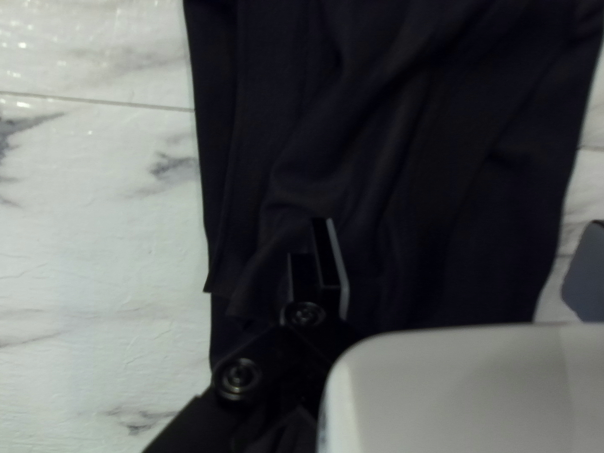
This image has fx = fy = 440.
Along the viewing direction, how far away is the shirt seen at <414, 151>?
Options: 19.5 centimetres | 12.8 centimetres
19.5 centimetres
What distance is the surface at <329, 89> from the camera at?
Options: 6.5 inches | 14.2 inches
6.5 inches
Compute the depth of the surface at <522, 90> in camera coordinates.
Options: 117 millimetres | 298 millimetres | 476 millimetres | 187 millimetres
187 millimetres
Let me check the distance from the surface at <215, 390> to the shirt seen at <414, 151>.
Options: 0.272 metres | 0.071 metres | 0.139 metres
0.139 metres
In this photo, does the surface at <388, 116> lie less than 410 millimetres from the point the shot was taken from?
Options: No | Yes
Yes
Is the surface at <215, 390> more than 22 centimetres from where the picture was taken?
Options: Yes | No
No
